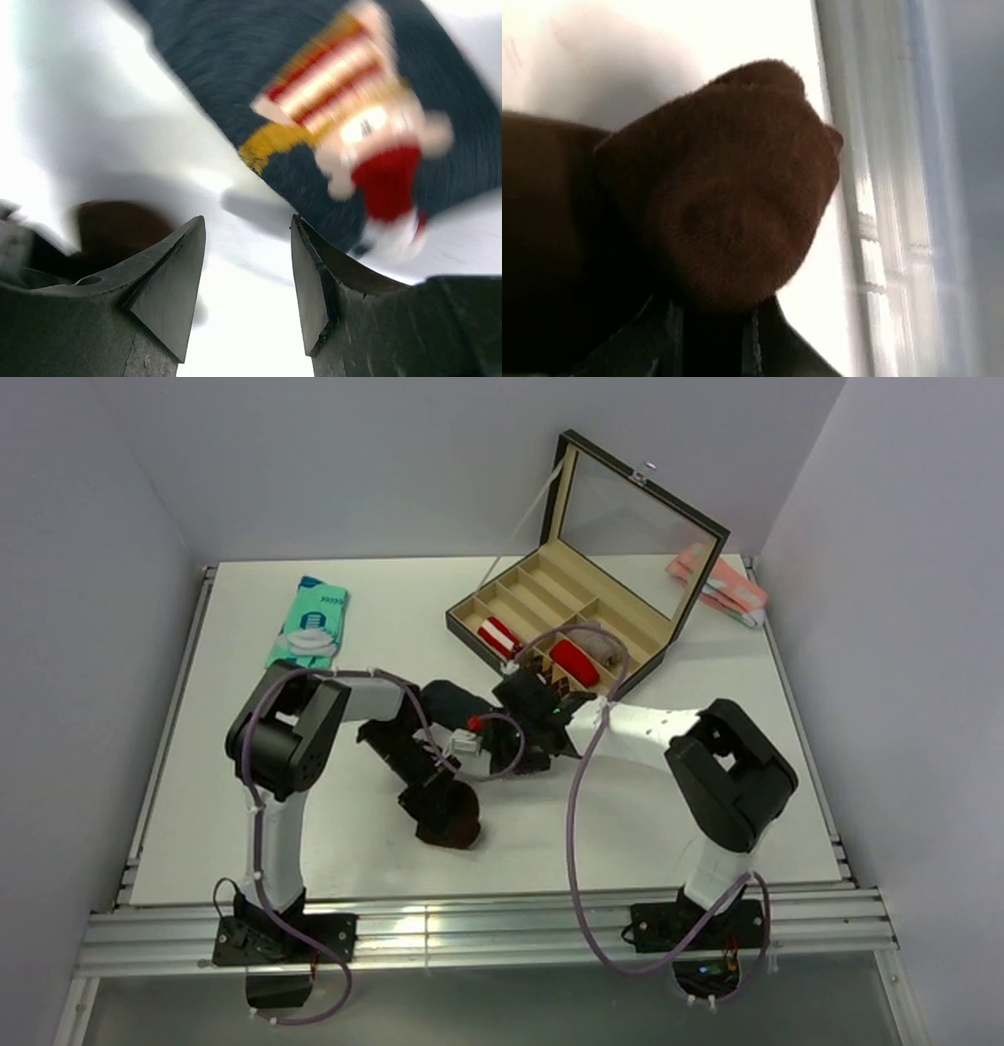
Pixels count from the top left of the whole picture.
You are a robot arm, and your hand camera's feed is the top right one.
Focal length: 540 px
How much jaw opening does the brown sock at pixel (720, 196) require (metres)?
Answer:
0.046 m
